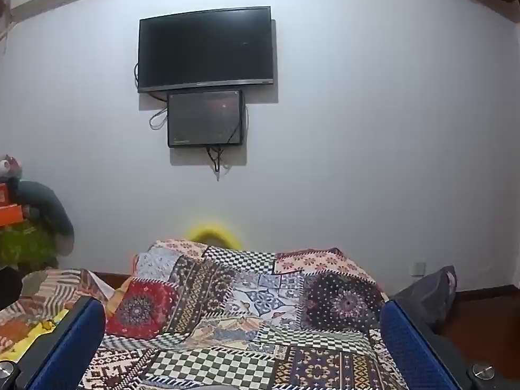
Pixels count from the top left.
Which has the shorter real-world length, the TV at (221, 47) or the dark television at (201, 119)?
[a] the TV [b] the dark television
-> [b] the dark television
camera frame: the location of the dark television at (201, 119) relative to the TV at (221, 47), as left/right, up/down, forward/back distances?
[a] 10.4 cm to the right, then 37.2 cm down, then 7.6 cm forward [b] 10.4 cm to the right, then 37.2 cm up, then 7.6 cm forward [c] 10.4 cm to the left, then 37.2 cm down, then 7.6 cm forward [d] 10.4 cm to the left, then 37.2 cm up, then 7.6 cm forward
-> [c] 10.4 cm to the left, then 37.2 cm down, then 7.6 cm forward
